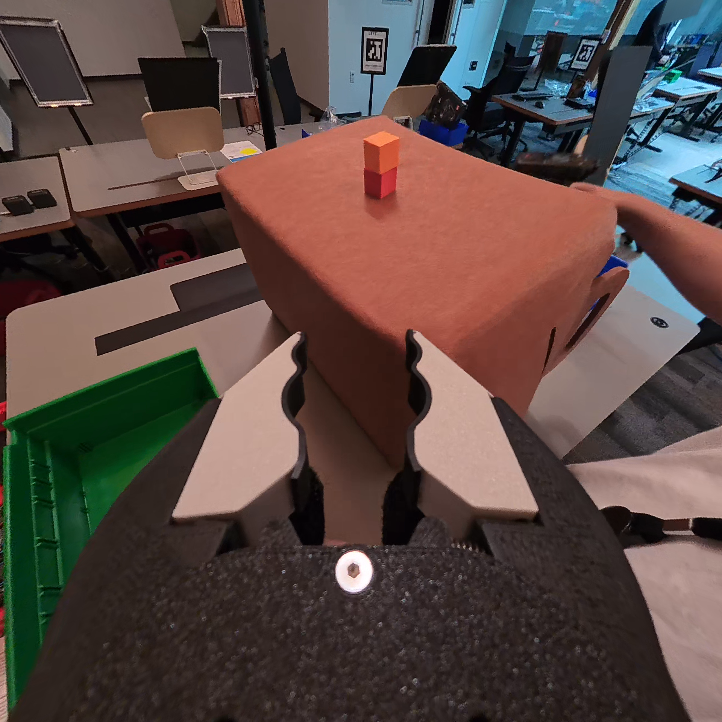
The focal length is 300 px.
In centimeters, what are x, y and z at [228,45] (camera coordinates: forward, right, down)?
(176.6, -77.3, -183.8)

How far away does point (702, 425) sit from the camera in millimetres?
1747

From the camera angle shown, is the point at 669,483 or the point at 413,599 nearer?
the point at 413,599

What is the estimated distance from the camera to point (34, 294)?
5.344 feet

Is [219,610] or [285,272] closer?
[219,610]

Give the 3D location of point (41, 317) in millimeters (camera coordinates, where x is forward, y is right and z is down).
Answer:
(566, -597, -82)

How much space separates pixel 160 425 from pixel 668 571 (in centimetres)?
58.5

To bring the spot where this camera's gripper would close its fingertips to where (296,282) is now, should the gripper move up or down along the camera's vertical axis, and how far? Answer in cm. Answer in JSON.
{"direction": "up", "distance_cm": 6.8}

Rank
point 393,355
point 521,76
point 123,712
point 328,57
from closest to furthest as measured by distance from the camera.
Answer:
point 123,712, point 393,355, point 521,76, point 328,57

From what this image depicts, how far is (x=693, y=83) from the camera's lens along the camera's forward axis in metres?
4.068

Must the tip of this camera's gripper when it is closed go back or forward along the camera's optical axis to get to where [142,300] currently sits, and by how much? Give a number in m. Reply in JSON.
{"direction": "forward", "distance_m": 0.459}

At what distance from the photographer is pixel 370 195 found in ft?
1.080

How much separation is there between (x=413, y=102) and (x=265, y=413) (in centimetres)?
254.0

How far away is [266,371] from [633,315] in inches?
34.49

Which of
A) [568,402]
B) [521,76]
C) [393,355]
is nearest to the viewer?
[393,355]

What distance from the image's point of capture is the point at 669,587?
8.84 inches

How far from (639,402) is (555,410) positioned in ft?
6.136

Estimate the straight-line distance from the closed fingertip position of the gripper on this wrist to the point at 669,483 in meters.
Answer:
0.360

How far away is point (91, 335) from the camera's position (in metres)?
0.549

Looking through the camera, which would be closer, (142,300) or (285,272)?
(285,272)

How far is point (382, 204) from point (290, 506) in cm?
31.9

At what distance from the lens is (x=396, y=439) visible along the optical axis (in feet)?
1.111

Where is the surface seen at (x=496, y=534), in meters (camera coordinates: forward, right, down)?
(0.059, 0.026, 0.034)

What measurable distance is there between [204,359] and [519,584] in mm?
575

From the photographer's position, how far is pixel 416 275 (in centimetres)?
25.1

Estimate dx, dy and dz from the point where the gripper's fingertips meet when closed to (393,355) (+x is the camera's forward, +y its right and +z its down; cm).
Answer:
(7.3, 2.5, 1.0)

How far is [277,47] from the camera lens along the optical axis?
4.800 m
